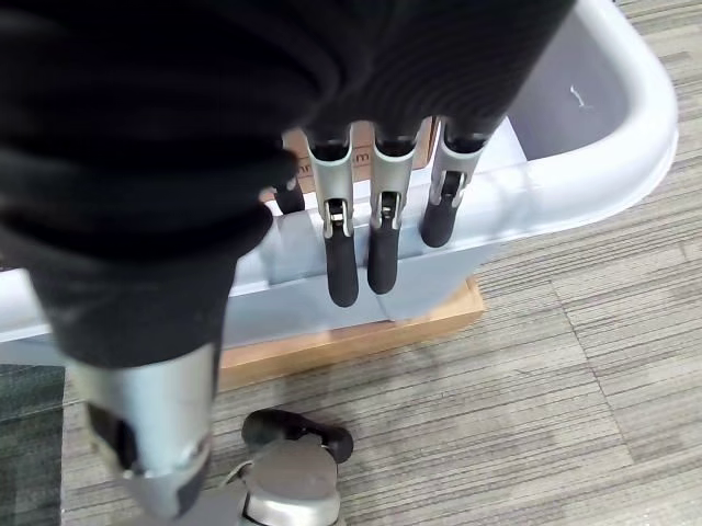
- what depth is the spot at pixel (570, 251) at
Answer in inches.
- 23.3 in.
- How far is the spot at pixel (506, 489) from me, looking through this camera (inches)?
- 19.7 in.
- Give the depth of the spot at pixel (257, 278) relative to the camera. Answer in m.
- 0.156 m.
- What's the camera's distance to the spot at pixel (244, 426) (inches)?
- 22.0 in.
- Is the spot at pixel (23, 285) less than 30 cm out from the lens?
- Yes.
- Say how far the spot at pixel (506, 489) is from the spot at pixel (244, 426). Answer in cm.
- 39.7 cm.
